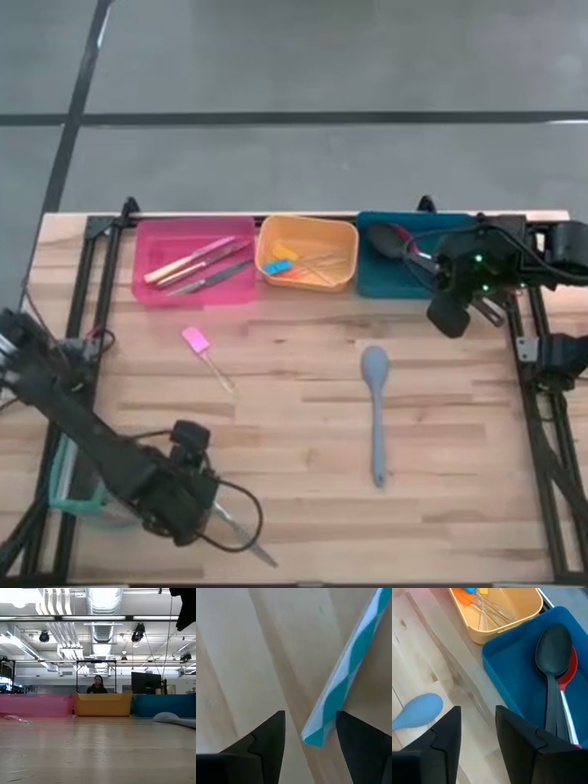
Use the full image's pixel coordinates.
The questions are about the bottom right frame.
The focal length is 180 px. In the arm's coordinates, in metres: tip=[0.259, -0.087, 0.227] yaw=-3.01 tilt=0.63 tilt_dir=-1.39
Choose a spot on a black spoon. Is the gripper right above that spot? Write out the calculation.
Black spoon: at (553, 653)
Going straight down, the gripper lands at: (474, 727)
Gap right in the image ~ 0.150 m
Gap up in the image ~ 0.134 m
Image right, in the arm's axes = (cos(yaw), sin(yaw)) = (cos(-3.01), sin(-3.01)) = (-0.991, -0.131)
Image up, in the arm's axes = (-sin(yaw), cos(yaw)) = (0.131, -0.991)
Move = gap right * image right + gap up * image up = 0.150 * (-0.991, -0.131) + 0.134 * (0.131, -0.991) = (-0.131, -0.152) m
Target = tip + move = (0.259, -0.087) + (-0.131, -0.152) = (0.128, -0.239) m
Distance to move = sqrt((-0.131)**2 + (-0.152)**2) = 0.201 m
Lined up (within 0.02 m)? 0.201 >= 0.02, so no
